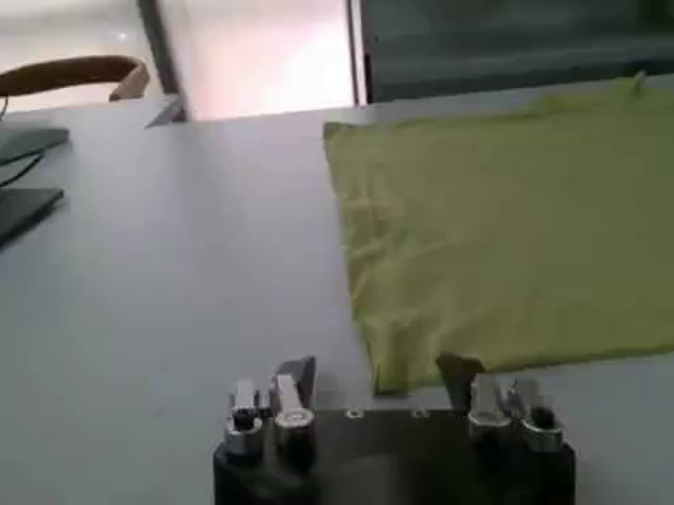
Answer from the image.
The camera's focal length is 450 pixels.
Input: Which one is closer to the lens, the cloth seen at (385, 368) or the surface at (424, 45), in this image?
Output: It's the cloth seen at (385, 368).
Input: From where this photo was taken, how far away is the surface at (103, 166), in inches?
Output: I'd estimate 21.4 inches.
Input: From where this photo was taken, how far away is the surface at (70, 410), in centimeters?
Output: Roughly 23.2 centimeters from the viewpoint.
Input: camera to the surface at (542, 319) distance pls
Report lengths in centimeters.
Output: Its depth is about 24.9 centimeters.
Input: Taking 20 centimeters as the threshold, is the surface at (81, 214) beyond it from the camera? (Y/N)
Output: Y
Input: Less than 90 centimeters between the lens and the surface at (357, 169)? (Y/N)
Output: Y
